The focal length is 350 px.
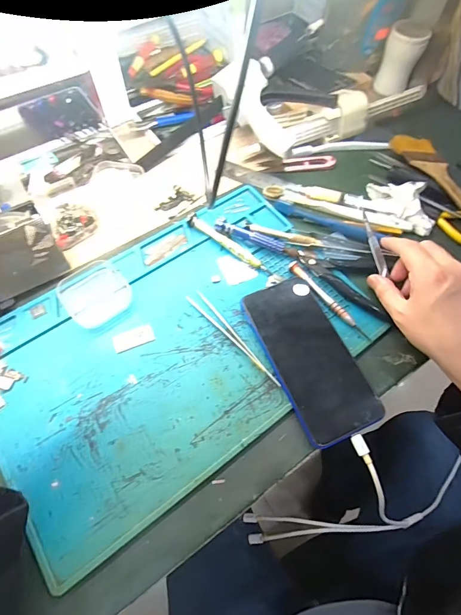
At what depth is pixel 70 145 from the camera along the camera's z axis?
0.473 m

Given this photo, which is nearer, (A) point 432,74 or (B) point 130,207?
(B) point 130,207

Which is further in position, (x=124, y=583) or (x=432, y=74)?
(x=432, y=74)

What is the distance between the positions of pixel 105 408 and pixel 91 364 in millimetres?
48

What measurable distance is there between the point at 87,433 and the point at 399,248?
0.346 metres

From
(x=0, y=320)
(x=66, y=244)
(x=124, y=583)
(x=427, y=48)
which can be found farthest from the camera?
(x=427, y=48)

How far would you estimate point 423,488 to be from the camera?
53.7 cm

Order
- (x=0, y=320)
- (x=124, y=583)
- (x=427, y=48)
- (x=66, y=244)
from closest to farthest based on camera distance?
1. (x=124, y=583)
2. (x=0, y=320)
3. (x=66, y=244)
4. (x=427, y=48)

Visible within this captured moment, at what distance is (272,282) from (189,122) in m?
0.270

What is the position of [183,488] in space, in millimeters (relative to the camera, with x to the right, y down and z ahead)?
(-40, 152, 298)

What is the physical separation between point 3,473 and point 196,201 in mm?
347

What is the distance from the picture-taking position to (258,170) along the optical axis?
48.2 centimetres

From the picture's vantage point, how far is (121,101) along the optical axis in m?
0.486

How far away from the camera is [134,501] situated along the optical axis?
293mm

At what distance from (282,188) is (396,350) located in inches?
9.47

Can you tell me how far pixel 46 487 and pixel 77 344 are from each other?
0.128m

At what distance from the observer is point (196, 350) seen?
35.6 cm

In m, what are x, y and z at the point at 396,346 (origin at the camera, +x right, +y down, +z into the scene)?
(0.169, 0.040, 0.359)

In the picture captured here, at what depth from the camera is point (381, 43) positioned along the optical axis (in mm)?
522

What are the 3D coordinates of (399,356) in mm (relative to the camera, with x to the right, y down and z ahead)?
(170, 49, 354)

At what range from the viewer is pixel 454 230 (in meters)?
0.422

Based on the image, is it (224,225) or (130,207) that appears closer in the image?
(224,225)

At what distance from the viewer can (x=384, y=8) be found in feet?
1.574
